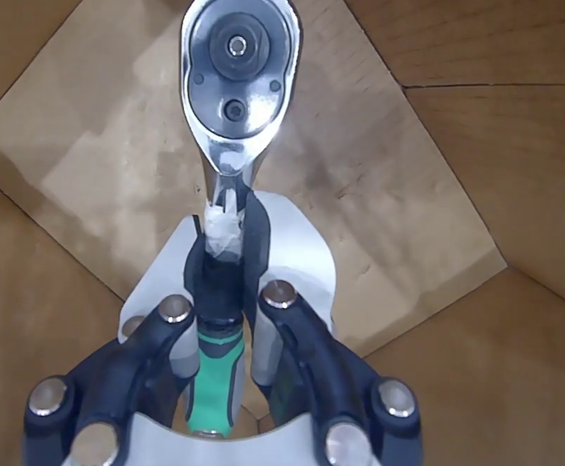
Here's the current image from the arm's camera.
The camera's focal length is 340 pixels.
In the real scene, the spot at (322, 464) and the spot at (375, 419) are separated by 0.014 metres, point to point.
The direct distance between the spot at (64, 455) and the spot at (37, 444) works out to 0.006 metres.
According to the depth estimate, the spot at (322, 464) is 0.069 metres from the camera.
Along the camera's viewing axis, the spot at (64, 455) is 0.066 metres out.
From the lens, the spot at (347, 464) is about 0.068 metres away.
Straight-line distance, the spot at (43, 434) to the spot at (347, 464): 0.060 metres.
